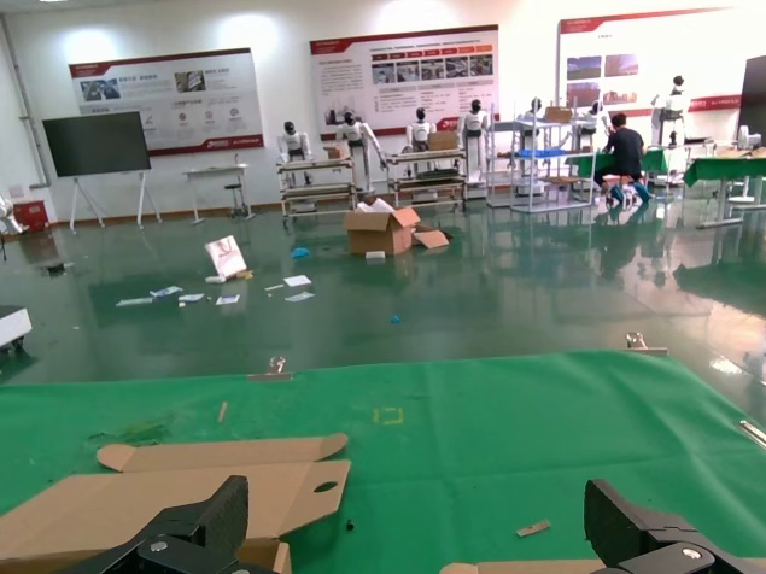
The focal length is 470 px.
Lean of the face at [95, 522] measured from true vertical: 74 deg
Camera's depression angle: 17 deg
